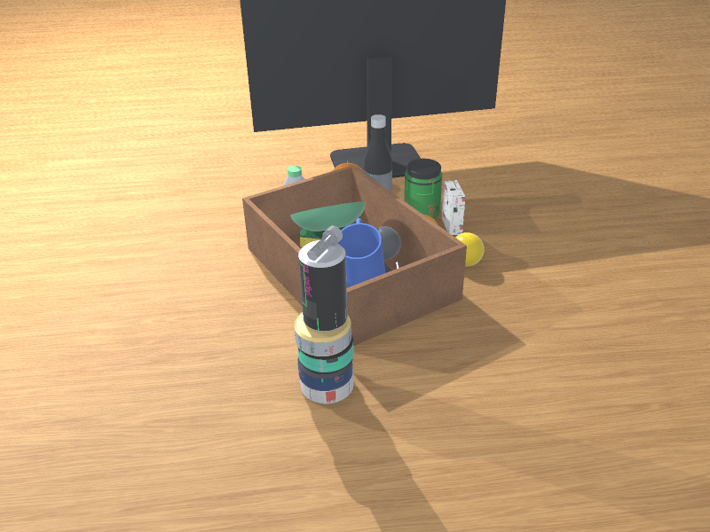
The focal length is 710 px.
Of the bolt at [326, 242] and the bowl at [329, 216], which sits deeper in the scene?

The bowl, I'd say.

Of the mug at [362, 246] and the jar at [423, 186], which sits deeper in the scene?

I'd go with the jar.

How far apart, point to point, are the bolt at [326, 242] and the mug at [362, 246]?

Straight line: 1.0 feet.

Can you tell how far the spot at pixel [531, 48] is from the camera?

8.2 feet.

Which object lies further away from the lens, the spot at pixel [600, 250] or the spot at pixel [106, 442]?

That would be the spot at pixel [600, 250].

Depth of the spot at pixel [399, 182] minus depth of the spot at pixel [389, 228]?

The spot at pixel [399, 182] is farther by 1.1 feet.

